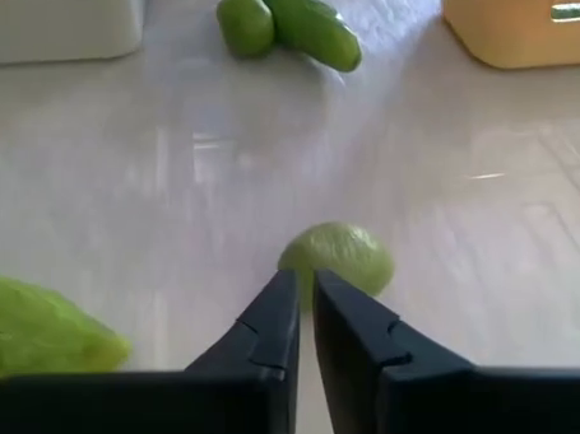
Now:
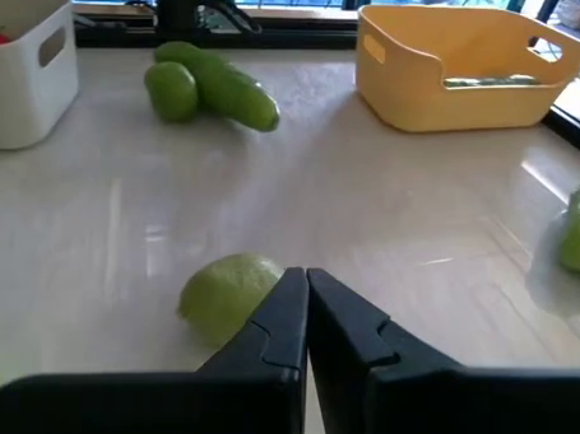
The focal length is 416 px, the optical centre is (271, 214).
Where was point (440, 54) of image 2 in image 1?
out of view
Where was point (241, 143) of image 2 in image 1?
[318, 82]
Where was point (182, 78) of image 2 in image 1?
[258, 10]
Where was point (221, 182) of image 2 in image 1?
[301, 130]
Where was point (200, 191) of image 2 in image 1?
[281, 140]
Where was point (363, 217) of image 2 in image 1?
[448, 171]
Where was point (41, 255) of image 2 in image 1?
[138, 208]
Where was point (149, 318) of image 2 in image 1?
[244, 275]
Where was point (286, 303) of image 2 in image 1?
on the gripper
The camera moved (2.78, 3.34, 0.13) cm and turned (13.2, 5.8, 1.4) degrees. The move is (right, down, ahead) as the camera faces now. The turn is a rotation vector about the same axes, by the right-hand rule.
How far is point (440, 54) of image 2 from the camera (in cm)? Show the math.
Same point in image 1: out of view, so can't triangulate
Estimated depth ≈ 47.6 cm
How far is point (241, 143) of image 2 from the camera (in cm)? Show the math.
Same point in image 1: (318, 82)
Lens distortion: small
With the camera's turn undone = (318, 82) rotated by (-13.2, -5.8, -1.4) degrees = (272, 182)
Disparity in y = 182 − 143 = 39 px
Pixels from centre = 182 − 214 = -32 px
Depth = (focal length × move down − pixels from centre × move ahead) ÷ disparity = (416 × 3.34 − (-32) × 0.13) ÷ 39 = (1389.44 − (-4.16)) ÷ 39 = 1393.6 ÷ 39 = 35.7 cm
